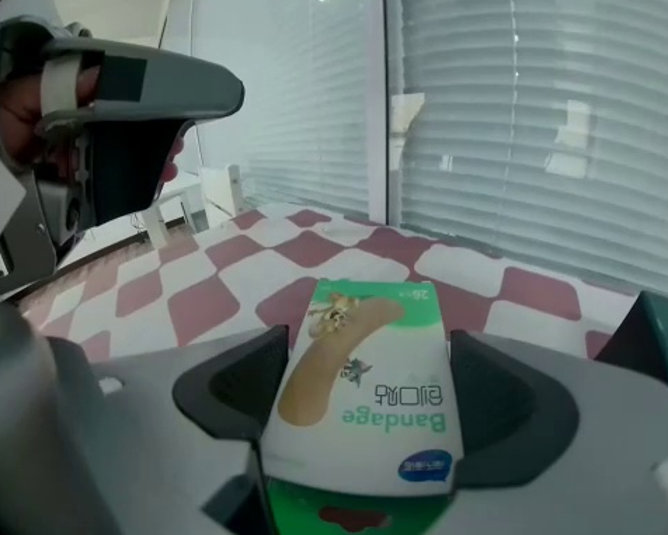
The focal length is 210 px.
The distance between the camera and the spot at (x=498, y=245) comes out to 21.9 centimetres.
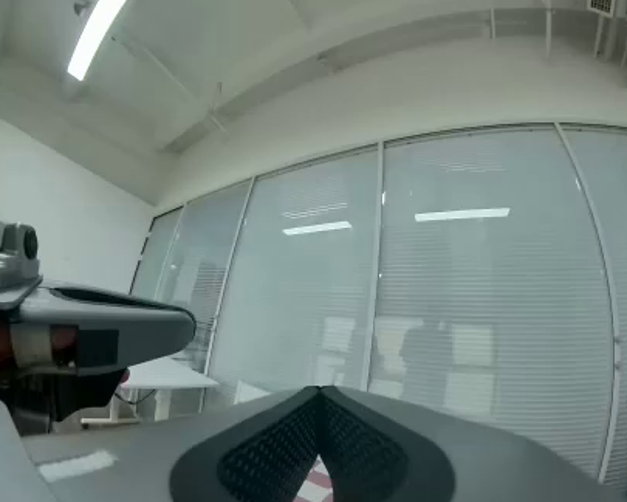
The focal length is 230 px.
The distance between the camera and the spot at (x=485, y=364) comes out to 69.5 centimetres.
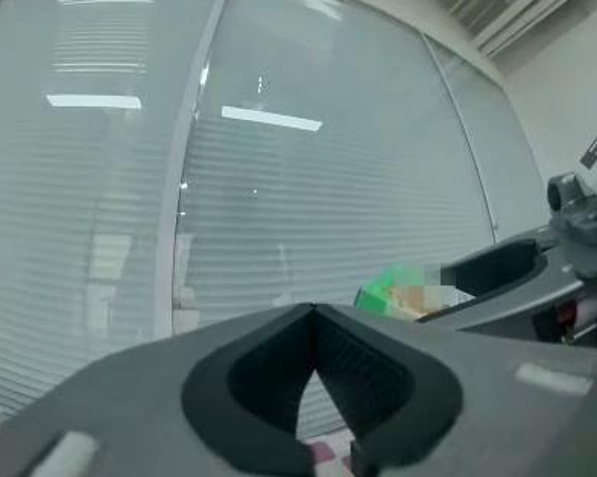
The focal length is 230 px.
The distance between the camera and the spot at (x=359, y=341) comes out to 8.1 centimetres.
